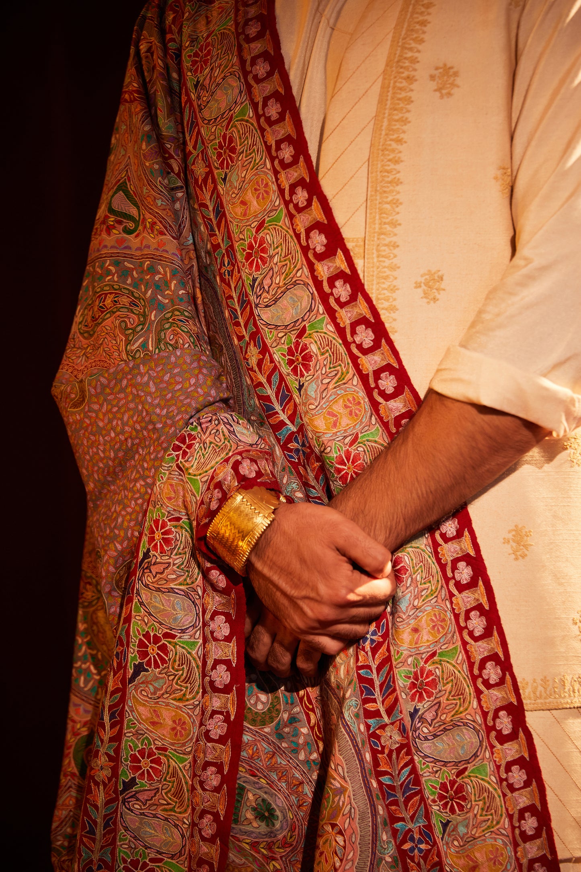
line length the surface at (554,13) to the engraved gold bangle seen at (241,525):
0.455 m.
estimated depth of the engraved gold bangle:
0.615 m.
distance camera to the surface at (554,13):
0.607 m.
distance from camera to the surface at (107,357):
0.734 m.
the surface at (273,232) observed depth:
0.682 m.
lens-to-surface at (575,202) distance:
0.567 m.
